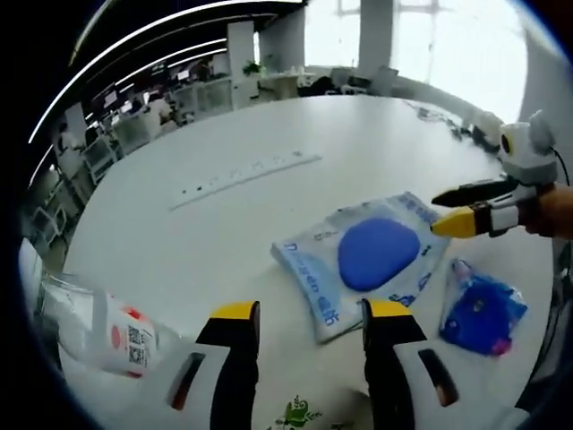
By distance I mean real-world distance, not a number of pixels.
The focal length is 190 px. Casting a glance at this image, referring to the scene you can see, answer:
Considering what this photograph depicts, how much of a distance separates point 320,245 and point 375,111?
703 millimetres

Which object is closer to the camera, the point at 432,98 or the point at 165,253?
the point at 165,253

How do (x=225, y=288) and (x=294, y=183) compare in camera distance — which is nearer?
(x=225, y=288)

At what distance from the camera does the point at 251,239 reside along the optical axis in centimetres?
22.4

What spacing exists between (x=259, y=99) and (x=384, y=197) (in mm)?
3718

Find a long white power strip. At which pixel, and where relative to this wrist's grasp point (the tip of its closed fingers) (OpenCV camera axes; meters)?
[246, 168], offset (-0.107, -0.149, 0.210)

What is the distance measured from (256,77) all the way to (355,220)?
3.516m

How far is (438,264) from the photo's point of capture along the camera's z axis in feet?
0.623

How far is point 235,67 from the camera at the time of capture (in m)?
3.530

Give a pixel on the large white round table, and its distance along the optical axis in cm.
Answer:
[179,224], 24.4 cm

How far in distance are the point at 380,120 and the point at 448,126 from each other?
46.3 centimetres

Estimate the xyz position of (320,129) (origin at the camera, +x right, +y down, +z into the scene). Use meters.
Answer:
(0.040, -0.245, 0.464)

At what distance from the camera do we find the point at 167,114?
5.554 feet

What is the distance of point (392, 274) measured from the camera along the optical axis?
0.581ft

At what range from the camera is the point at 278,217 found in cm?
24.9

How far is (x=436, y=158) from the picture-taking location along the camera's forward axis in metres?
0.383

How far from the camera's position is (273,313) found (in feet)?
0.539

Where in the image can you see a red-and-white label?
[111,331]

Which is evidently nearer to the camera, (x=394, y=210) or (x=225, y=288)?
(x=225, y=288)

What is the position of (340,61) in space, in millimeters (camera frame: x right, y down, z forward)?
(629, -2824, 2426)
